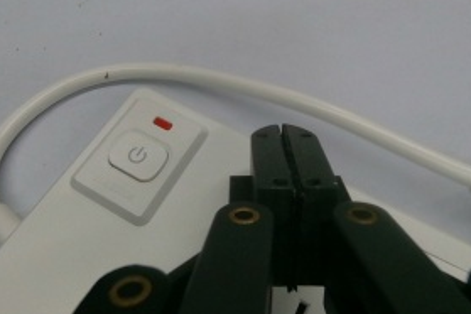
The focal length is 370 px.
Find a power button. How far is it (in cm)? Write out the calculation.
Position in the image: (137, 154)
Endpoints: (115, 143), (161, 168)
Size in the image = sqrt((161 - 115)**2 + (168 - 143)**2) = 52 px
Real size ~ 1.8 cm
Distance = focal length * real size / size in the image = 370 * 1.8 / 52 = 12.8 cm
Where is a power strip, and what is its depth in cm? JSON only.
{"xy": [125, 211], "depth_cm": 10.9}
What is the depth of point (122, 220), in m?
0.110
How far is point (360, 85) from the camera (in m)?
0.168
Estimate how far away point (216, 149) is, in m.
0.122
